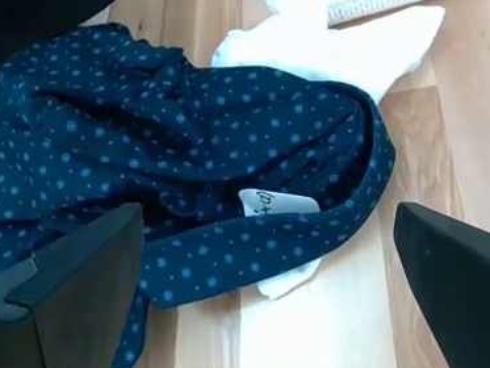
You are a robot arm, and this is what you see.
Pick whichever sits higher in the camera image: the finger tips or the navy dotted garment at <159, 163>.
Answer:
In the camera image, the navy dotted garment at <159, 163> appears higher than the finger tips.
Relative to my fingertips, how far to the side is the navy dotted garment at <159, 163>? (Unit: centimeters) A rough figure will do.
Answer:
Estimate: 5 centimeters left.
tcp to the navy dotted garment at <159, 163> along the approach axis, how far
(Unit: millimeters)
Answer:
Looks like 117 millimeters.
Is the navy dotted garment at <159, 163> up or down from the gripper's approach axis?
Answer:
Move down.
